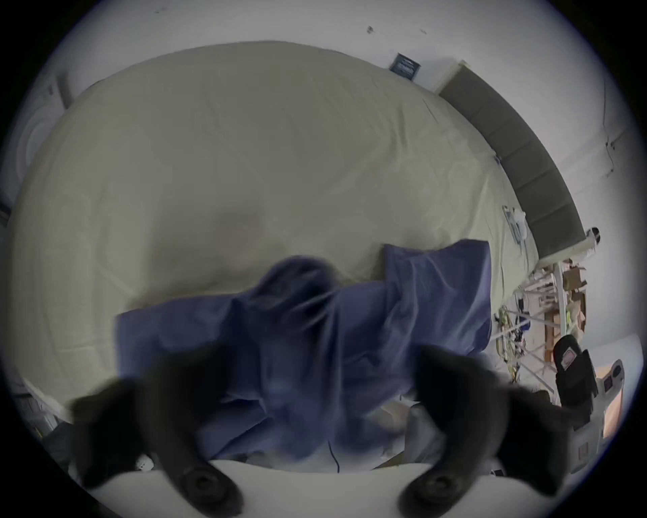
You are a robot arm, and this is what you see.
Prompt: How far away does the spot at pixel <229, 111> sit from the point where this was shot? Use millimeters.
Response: 194mm

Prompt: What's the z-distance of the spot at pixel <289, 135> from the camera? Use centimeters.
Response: 21.0cm

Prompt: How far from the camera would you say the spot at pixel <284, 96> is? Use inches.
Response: 9.4in

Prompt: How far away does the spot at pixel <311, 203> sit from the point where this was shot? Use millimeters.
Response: 190mm

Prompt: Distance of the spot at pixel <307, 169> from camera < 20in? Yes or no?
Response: yes

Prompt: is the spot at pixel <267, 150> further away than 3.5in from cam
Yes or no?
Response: yes

